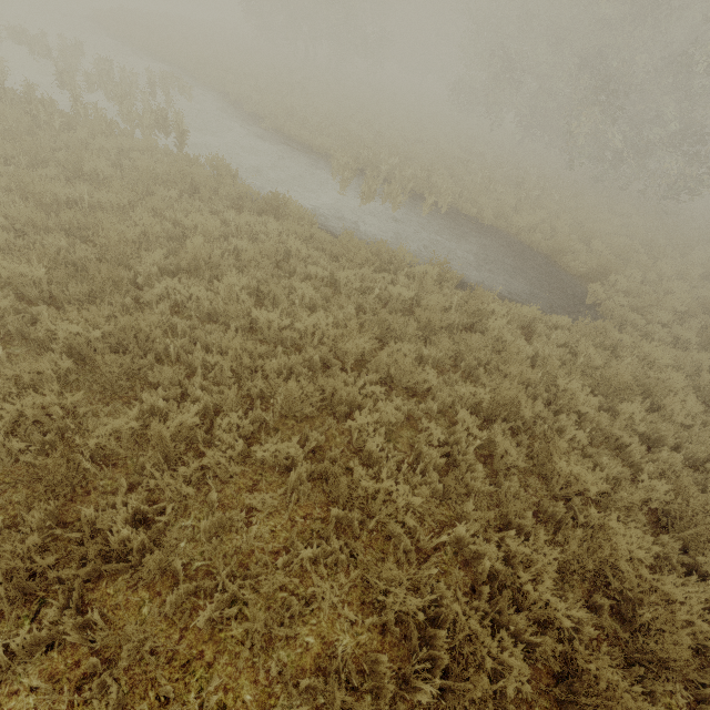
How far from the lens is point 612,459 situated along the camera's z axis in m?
5.11

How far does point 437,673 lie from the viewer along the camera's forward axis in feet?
9.74

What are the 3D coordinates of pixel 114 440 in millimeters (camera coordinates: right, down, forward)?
(-2429, 869, 3590)

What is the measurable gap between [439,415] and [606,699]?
3227 millimetres

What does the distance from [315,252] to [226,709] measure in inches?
269

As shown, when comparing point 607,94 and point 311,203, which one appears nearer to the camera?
point 311,203

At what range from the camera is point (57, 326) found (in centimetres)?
421

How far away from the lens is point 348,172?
11.0 m

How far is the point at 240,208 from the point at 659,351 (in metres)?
9.81

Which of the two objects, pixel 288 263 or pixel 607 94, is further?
pixel 607 94

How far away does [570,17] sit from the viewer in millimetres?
18000

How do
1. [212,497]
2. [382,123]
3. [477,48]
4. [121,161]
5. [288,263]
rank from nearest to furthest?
[212,497], [288,263], [121,161], [382,123], [477,48]

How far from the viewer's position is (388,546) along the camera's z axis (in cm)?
385

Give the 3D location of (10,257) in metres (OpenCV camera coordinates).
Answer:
(-5.17, -1.46, 5.33)

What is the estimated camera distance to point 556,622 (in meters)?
3.46

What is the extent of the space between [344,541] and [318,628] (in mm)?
725

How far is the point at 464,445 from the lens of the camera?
182 inches

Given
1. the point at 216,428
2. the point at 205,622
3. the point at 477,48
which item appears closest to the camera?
the point at 205,622

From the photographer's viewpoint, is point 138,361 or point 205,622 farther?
point 138,361

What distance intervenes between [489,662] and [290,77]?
2828 centimetres

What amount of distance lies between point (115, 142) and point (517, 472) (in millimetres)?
11466

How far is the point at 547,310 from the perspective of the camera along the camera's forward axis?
8828 millimetres

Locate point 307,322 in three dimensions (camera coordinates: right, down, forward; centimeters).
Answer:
(-71, -49, 536)
